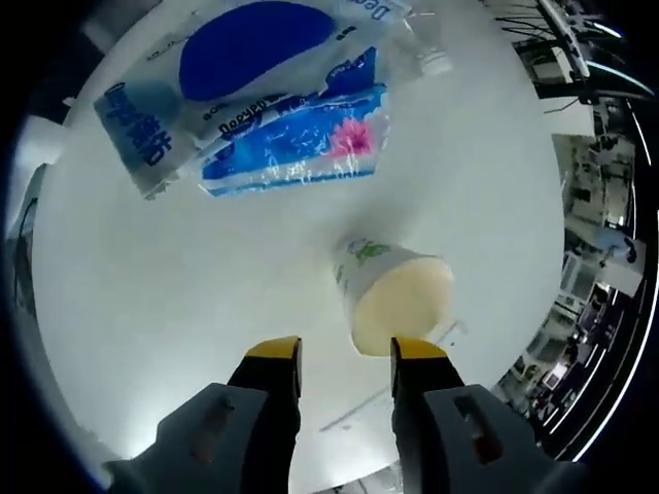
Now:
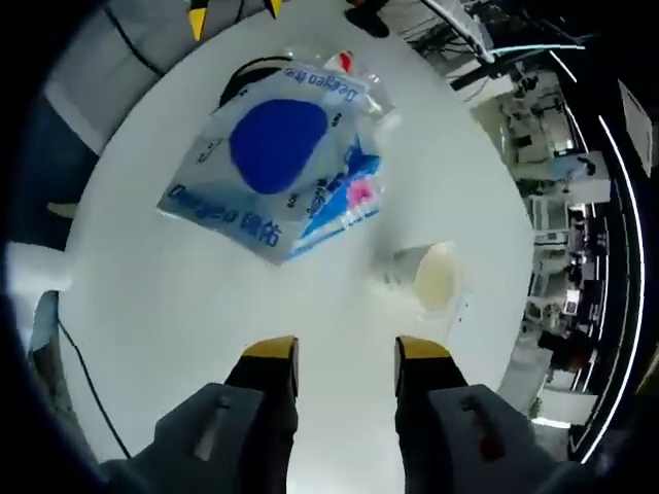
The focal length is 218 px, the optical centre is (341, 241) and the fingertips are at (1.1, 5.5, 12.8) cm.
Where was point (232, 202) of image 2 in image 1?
[151, 106]
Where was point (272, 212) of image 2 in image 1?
[175, 120]
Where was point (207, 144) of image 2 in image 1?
[168, 42]
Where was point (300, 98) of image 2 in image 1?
[307, 3]
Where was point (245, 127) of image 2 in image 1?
[218, 24]
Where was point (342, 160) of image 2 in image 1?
[324, 76]
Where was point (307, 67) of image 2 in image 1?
out of view
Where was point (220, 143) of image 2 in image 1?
[182, 41]
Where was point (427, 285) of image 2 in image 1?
[395, 303]
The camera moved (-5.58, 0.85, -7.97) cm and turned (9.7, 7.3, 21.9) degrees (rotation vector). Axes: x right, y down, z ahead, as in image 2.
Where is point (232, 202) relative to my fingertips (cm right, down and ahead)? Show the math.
Same point in image 1: (151, 106)
Lens distortion: too large to triangulate
Depth ≈ 13.6 cm
Right of the camera ≈ -7.5 cm
Down from the camera ≈ -2.7 cm
Offset = (right, down, depth) − fingertips = (-7.5, -2.7, 13.6) − (1.1, 5.5, 12.8) = (-8.6, -8.2, 0.8) cm
Would the fingertips close on that exact spot? no
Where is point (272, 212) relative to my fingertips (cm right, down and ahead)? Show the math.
Same point in image 1: (175, 120)
Lens distortion: too large to triangulate
Depth ≈ 14.6 cm
Right of the camera ≈ -4.8 cm
Down from the camera ≈ -2.0 cm
Offset = (right, down, depth) − fingertips = (-4.8, -2.0, 14.6) − (1.1, 5.5, 12.8) = (-5.9, -7.5, 1.8) cm
Would the fingertips close on that exact spot? no
